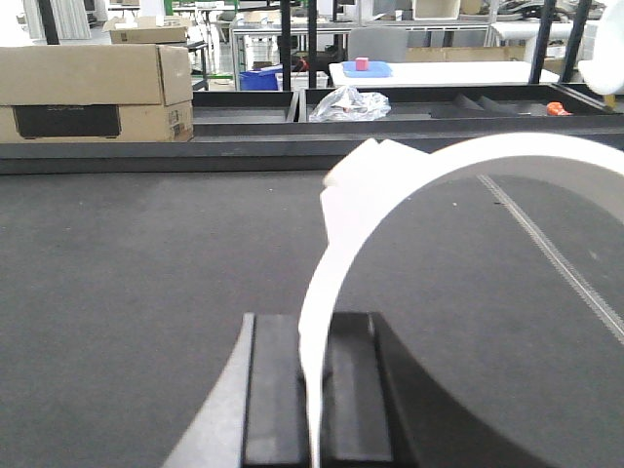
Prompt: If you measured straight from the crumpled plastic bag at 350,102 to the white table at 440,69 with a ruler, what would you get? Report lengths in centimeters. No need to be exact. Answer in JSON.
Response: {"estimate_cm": 92}

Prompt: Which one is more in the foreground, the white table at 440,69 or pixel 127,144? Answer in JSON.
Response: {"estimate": "pixel 127,144"}

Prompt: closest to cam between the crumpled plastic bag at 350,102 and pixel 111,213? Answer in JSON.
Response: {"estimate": "pixel 111,213"}

